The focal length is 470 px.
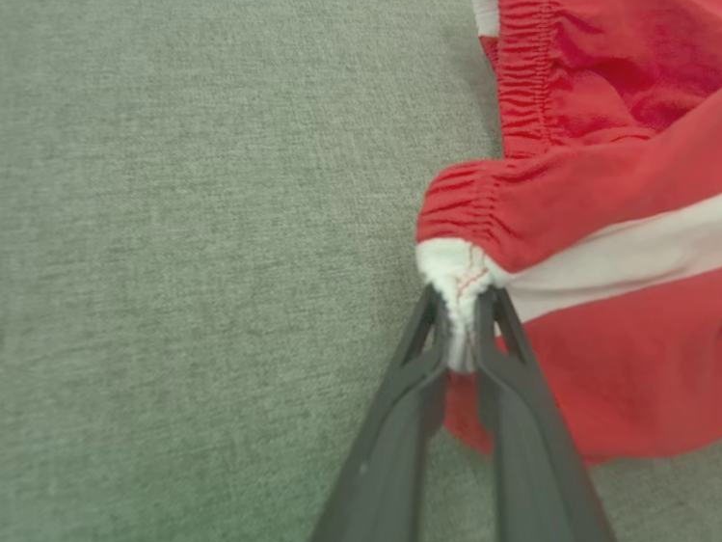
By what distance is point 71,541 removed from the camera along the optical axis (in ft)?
0.340

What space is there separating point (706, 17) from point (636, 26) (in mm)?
29

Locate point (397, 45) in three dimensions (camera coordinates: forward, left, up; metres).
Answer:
(0.190, -0.015, 0.091)

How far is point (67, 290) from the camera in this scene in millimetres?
129

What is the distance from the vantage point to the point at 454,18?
20.7cm

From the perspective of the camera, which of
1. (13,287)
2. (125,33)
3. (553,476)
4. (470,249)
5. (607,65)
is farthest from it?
(125,33)

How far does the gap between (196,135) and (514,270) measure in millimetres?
108

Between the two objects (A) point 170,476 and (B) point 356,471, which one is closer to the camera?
(B) point 356,471

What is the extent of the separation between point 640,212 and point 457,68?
0.336 feet

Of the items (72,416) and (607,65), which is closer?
(72,416)

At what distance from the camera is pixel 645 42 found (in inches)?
6.29

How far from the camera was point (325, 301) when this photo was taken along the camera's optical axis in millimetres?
131

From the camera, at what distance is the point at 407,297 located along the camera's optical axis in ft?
0.435

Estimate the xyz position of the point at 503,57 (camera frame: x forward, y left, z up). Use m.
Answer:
(0.161, -0.051, 0.076)

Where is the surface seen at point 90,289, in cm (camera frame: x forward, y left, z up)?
(12.9, 6.6, -0.5)

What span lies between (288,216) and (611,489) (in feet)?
0.389

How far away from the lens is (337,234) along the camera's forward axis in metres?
0.141

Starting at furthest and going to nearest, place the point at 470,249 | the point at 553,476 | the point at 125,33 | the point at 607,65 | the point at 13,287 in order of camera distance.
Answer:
1. the point at 125,33
2. the point at 607,65
3. the point at 13,287
4. the point at 470,249
5. the point at 553,476

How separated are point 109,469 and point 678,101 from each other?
212mm

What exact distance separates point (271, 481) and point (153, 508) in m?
0.024

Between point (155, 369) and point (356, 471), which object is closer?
point (356, 471)

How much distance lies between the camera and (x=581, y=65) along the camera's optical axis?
0.524 feet

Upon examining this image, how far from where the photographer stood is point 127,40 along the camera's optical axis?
0.180 meters
